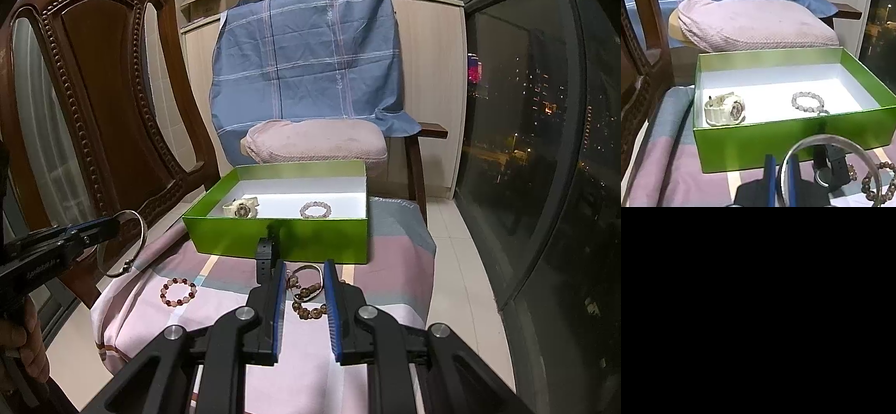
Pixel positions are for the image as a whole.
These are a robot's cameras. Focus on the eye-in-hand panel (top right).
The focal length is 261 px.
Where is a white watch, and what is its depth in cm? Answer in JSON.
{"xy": [724, 110], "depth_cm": 36.5}
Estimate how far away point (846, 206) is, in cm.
27.6
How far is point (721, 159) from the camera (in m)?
0.298
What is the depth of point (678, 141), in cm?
34.8
